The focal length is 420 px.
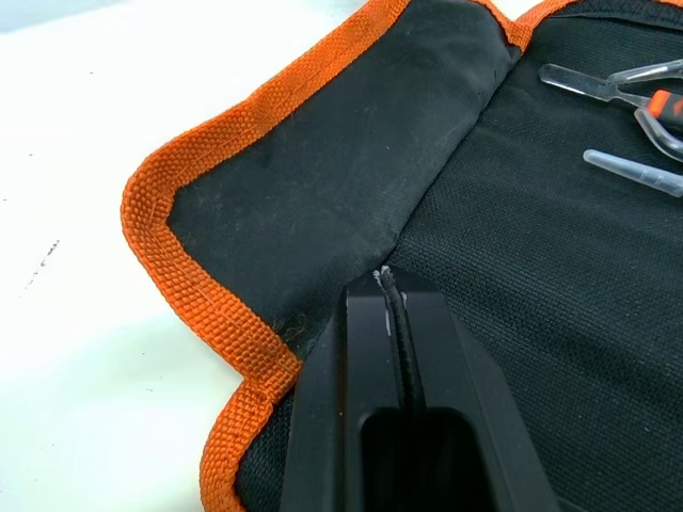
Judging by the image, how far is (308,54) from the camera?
0.430 feet

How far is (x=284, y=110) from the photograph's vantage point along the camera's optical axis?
0.387ft

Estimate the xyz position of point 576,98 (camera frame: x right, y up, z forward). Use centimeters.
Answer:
(7.8, 5.1, 13.8)

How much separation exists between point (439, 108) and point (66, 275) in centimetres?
11.5

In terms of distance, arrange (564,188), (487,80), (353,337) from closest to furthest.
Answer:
(353,337)
(564,188)
(487,80)

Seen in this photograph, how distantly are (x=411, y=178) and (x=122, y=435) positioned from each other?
91 mm

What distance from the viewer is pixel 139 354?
0.10m

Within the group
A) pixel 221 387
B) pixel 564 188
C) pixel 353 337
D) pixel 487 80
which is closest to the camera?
pixel 353 337

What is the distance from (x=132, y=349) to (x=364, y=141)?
0.08 metres

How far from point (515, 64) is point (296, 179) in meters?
0.10

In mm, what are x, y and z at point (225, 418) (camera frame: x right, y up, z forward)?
(-23, -33, 82)

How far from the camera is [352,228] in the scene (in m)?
0.10

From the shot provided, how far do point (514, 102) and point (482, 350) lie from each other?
0.10 meters

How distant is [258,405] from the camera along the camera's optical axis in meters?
0.08

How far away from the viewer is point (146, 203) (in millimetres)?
93

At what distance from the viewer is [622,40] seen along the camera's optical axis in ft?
0.48

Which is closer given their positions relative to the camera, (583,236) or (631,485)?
(631,485)

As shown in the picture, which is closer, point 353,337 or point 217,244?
point 353,337

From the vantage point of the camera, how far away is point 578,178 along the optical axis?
11.7 centimetres

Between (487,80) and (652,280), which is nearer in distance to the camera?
(652,280)

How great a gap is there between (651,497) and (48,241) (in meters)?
0.15

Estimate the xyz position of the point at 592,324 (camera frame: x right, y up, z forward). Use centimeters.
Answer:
(5.3, -1.5, 8.8)

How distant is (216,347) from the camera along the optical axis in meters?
0.08
